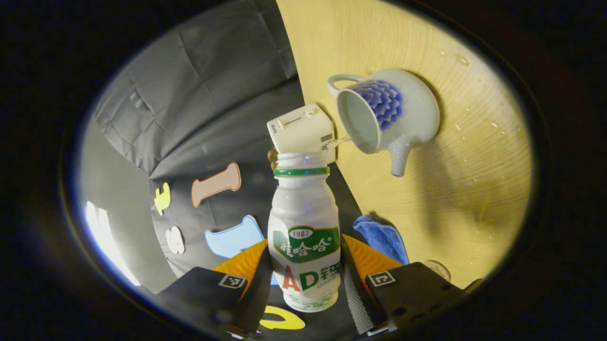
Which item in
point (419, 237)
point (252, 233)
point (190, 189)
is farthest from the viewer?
point (190, 189)

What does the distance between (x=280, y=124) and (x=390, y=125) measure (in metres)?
0.348

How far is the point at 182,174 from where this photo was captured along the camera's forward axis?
69.9 cm

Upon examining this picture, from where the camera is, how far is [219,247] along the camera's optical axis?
1.699 feet

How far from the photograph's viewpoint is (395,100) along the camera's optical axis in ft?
0.418

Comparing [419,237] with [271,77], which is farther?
[271,77]

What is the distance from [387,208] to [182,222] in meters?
0.944

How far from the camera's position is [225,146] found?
2.387ft

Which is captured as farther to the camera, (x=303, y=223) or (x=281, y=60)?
(x=281, y=60)

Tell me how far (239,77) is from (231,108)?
0.210m

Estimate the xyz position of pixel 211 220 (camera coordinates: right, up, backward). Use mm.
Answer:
(-439, -245, -575)

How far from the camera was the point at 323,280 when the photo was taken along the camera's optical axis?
0.093 meters

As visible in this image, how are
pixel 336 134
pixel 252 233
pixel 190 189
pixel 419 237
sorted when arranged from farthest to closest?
pixel 190 189
pixel 252 233
pixel 336 134
pixel 419 237

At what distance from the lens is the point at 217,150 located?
2.393 feet

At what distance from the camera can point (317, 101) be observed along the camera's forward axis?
1.551ft

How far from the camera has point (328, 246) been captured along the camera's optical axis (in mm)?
95

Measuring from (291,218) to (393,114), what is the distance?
5.89 inches

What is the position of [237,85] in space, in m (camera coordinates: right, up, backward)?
(-0.338, 0.488, -0.571)

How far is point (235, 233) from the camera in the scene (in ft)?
1.779

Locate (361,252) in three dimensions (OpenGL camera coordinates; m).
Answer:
(0.043, -0.071, -0.100)

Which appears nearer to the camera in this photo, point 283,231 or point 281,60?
point 283,231

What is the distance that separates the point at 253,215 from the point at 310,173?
551 millimetres

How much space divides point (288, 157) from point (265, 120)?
29.33 inches
